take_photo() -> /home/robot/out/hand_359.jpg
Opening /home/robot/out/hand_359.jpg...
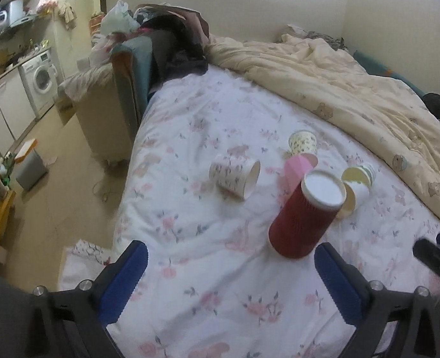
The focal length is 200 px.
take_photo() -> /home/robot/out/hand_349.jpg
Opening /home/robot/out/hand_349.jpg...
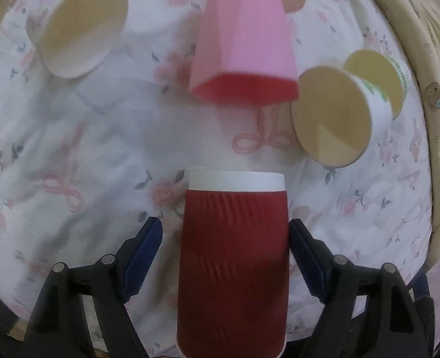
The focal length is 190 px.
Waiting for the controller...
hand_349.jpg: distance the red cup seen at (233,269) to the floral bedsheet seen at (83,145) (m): 0.13
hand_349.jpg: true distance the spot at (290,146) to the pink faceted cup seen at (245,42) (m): 0.09
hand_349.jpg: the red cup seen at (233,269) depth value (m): 0.09
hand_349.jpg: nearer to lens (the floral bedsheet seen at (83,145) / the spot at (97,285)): spot at (97,285)
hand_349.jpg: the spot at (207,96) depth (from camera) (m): 0.11
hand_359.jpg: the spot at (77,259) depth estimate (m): 0.52
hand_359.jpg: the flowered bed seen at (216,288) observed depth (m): 0.23
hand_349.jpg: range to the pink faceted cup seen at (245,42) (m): 0.07
